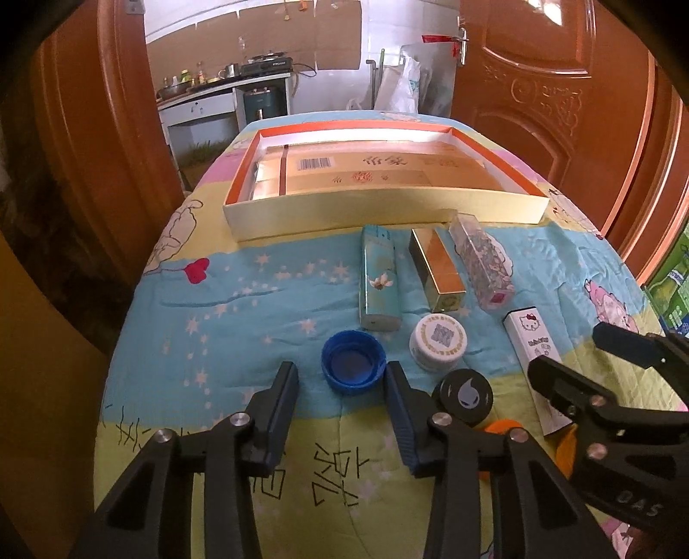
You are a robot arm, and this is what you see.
Operator: For this image, determine the depth of the empty tray @ (387, 210). Give it in mm. Roughly is fine.
Robot: 190 mm
Operator: What is the distance between the camera and the point at (420, 331) in mm? Roughly is fine.
Robot: 129 mm
Operator: If you measured from the camera, would the point at (401, 407) or the point at (159, 135) be closer?
Robot: the point at (401, 407)
Operator: At what distance from the camera does the point at (361, 344) appear in mm? Roughly is fine.
Robot: 124 mm
Operator: Which lies at the greater depth: the point at (526, 294) or the point at (175, 179)?
Robot: the point at (175, 179)
